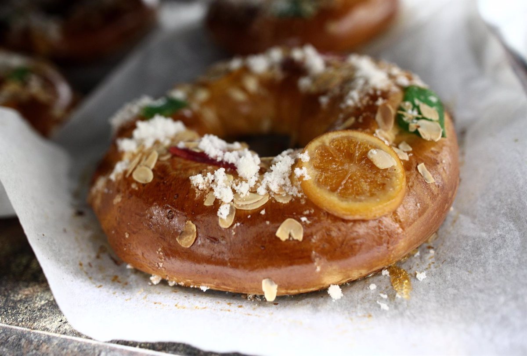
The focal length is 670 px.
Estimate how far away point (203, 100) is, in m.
0.53
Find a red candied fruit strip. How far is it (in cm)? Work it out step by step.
Position in the image: (199, 158)
Endpoints: (168, 149), (235, 168)
Size in pixels = sqrt((235 - 168)**2 + (168 - 149)**2) = 70 px
Actual size ~ 4.5 cm
Depth = focal length * actual size / size in pixels = 670 * 4.5 / 70 = 43.1 cm
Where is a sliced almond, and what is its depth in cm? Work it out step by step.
Position in the image: (253, 204)
Endpoints: (236, 208), (268, 199)
Size in pixels = sqrt((268 - 236)**2 + (208 - 199)**2) = 33 px
Actual size ~ 1.9 cm
Depth = focal length * actual size / size in pixels = 670 * 1.9 / 33 = 38.6 cm
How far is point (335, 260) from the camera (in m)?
0.38
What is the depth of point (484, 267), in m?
0.38
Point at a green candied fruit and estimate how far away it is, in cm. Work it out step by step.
Position in the image: (419, 105)
Endpoints: (400, 104), (444, 113)
Size in pixels = sqrt((444 - 400)**2 + (113 - 104)**2) = 45 px
Actual size ~ 2.9 cm
Depth = focal length * actual size / size in pixels = 670 * 2.9 / 45 = 43.2 cm
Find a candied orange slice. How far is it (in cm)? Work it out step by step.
Position in the image: (353, 175)
Endpoints: (304, 152), (403, 194)
Size in pixels = sqrt((403 - 304)**2 + (194 - 152)**2) = 108 px
Actual size ~ 6.1 cm
Depth = focal length * actual size / size in pixels = 670 * 6.1 / 108 = 37.8 cm
